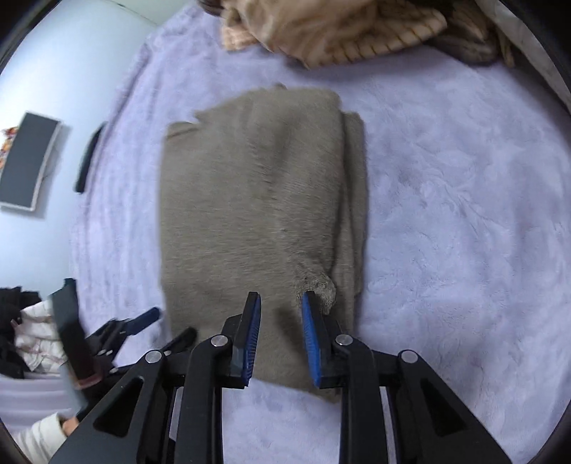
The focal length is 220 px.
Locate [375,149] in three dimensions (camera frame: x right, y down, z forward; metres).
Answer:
(0.079, -0.078, 0.159)

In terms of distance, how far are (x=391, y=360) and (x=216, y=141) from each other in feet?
0.719

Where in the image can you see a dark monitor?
(28, 160)

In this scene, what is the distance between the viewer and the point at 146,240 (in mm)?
303

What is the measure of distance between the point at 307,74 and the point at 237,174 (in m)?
0.156

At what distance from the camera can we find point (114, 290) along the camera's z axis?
36.0 cm

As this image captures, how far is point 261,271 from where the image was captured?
157mm

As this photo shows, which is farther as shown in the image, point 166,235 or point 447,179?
point 166,235

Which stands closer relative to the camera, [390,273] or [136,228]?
[390,273]

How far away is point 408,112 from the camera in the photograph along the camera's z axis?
143 millimetres

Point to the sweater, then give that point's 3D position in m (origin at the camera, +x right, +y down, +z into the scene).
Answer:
(257, 199), at (-0.017, -0.032, 0.160)

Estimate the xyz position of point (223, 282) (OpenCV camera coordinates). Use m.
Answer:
(-0.045, 0.031, 0.169)

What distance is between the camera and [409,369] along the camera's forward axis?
0.189 ft

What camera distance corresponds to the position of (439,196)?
0.131m

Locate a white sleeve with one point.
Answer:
(39,431)

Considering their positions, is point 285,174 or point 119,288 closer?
point 285,174

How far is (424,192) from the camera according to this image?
13.7 cm

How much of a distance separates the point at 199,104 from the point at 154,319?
12.96 inches

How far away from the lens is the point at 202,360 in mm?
66

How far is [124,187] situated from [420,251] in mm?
527
